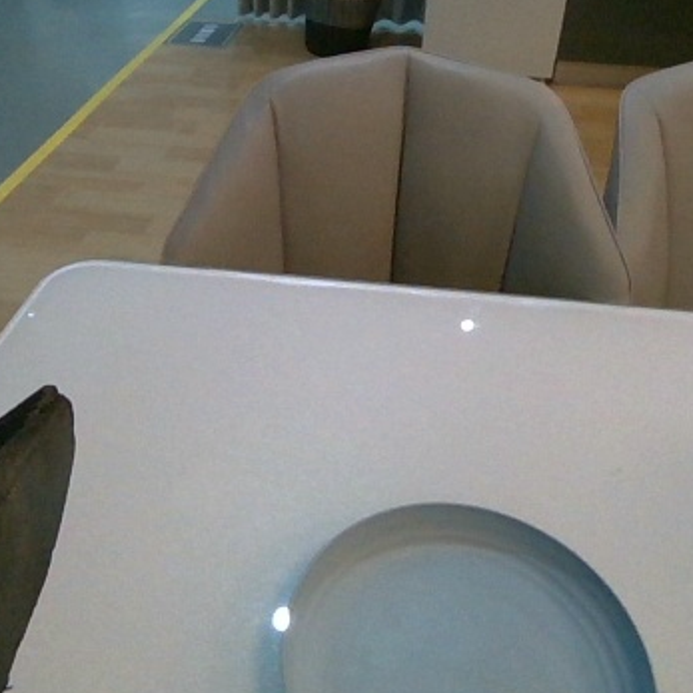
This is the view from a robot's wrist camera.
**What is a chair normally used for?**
It is used for sitting on.

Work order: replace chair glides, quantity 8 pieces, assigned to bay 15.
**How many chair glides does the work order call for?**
The work order calls for 8 pieces.

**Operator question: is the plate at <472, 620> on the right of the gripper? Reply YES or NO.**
YES.

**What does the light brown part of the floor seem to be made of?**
It looks like wood or a wood-effect laminate.

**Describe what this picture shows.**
A round dish sits on a pale, glossy table with padded chairs behind it, and a dark gripper finger shows at the left edge.

